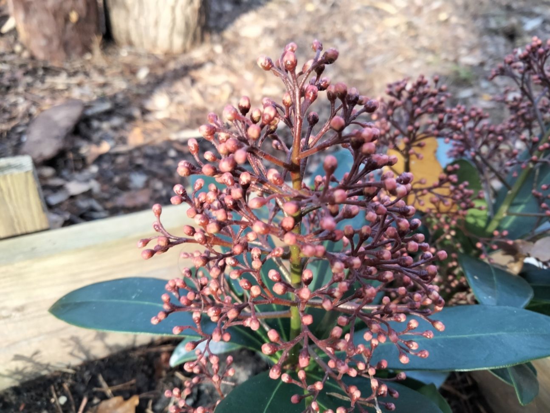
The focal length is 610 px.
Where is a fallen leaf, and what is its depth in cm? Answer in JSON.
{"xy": [424, 173], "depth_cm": 32.9}
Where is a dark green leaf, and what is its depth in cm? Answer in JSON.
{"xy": [133, 310], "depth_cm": 26.2}
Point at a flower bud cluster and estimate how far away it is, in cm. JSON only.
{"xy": [410, 140], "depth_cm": 29.2}
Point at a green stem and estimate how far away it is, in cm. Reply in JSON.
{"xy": [297, 217], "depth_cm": 20.3}
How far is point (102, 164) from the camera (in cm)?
42.8
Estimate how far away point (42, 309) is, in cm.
30.4
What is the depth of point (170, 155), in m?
0.449
